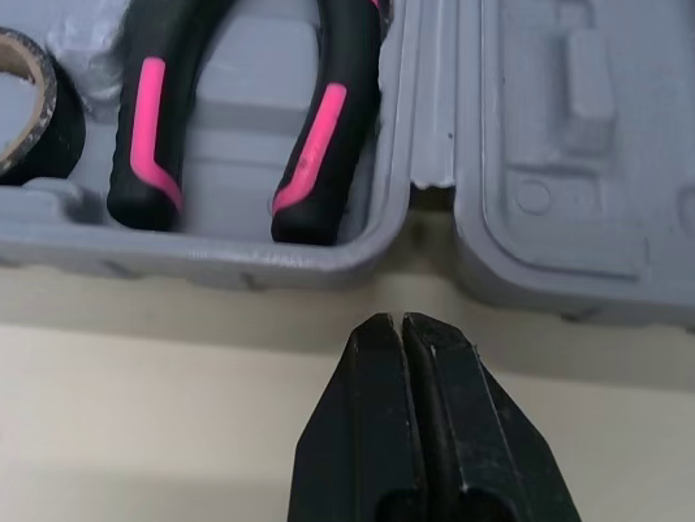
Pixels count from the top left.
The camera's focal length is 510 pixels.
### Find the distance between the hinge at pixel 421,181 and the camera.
About 9.2 cm

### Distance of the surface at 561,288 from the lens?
About 8.2 cm

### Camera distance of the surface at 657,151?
About 10.6 cm

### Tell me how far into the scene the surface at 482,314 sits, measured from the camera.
About 10.0 cm

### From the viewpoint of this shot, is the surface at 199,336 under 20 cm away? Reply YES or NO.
YES

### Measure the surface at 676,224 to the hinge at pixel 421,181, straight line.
About 5.4 cm

